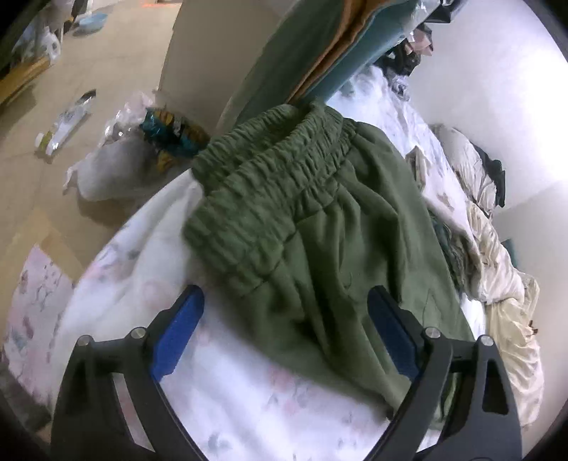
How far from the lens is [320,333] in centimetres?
12.2

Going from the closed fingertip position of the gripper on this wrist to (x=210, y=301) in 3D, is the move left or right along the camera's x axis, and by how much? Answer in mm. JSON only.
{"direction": "left", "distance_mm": 40}

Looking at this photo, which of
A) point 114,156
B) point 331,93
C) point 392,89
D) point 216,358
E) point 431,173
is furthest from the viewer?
point 392,89

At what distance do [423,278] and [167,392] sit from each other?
289mm

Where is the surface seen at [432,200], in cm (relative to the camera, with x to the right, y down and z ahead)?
(21.4, -3.8, 26.2)

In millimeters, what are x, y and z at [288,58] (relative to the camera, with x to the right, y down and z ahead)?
(3, -145, 147)

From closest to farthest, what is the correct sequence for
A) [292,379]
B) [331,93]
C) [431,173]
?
[292,379]
[331,93]
[431,173]

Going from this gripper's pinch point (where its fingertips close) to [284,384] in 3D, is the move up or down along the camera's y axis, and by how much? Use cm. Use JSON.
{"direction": "down", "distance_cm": 6.6}

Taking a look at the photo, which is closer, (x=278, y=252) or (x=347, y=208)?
(x=278, y=252)

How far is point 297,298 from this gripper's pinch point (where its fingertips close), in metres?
0.019

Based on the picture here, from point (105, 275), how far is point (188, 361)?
62mm

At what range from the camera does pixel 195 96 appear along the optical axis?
1.499 feet

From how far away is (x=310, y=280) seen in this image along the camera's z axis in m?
0.122

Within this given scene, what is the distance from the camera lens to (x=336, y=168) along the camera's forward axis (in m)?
0.148

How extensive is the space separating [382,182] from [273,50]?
0.509 feet

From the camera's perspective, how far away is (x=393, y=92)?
0.742 meters

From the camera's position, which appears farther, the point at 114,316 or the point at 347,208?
the point at 347,208

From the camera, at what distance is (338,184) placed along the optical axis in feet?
0.465

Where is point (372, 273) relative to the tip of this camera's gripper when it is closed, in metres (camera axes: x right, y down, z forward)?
(0.065, -0.001, 0.019)

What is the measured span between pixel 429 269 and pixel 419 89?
123.8 centimetres

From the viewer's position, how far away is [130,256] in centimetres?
9.6

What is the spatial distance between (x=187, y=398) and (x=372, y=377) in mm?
122

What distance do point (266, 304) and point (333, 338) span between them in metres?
0.053

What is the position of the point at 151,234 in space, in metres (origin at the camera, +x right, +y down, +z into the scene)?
(-0.074, 0.004, 0.106)

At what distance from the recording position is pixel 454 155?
883 mm

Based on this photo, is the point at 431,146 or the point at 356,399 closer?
the point at 356,399

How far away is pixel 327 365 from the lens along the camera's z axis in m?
0.128
